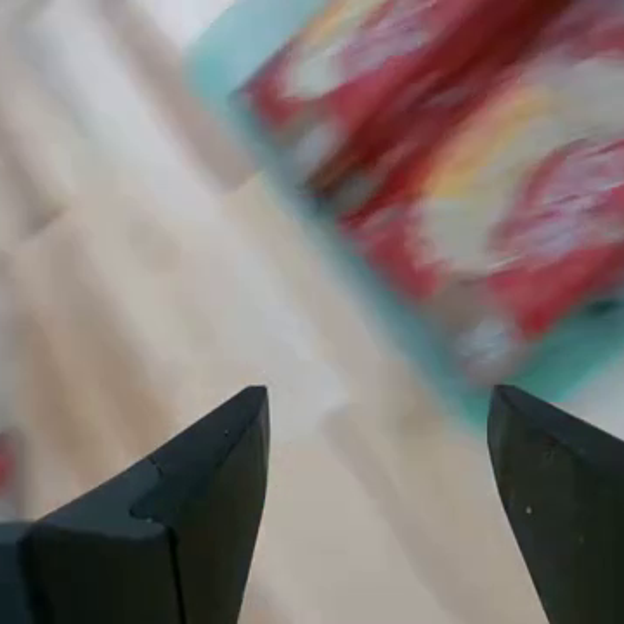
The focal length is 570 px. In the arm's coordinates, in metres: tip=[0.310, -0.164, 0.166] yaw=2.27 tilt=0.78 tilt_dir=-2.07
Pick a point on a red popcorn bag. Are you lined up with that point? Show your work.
Red popcorn bag: pixel (616, 130)
Going straight down, the gripper lands at: (473, 477)
Error right in the image ≈ 0.069 m
Error up in the image ≈ 0.115 m
Image right, in the arm's axes = (cos(yaw), sin(yaw)) = (cos(2.27), sin(2.27)) = (-0.644, 0.765)
Image up, in the arm's axes = (-sin(yaw), cos(yaw)) = (-0.765, -0.644)
Move = error right * image right + error up * image up = 0.069 * (-0.644, 0.765) + 0.115 * (-0.765, -0.644) = (-0.132, -0.021) m
Target = tip + move = (0.310, -0.164) + (-0.132, -0.021) = (0.178, -0.185) m
Length of the move = sqrt((-0.132)^2 + (-0.021)^2) = 0.134 m
Lined up (within 0.02 m)? 0.134 >= 0.02, so no
